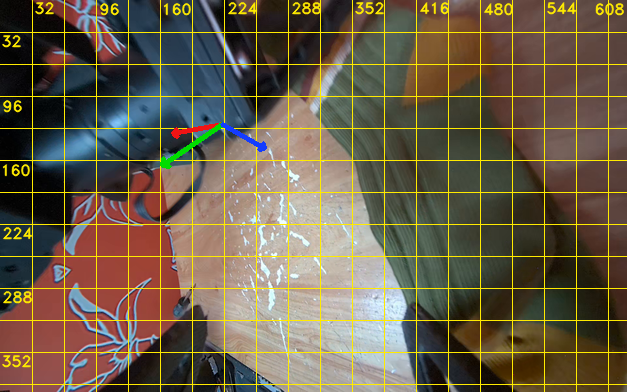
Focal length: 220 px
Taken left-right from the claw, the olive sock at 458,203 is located 0.082 m right.
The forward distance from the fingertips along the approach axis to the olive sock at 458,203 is 0.038 m.
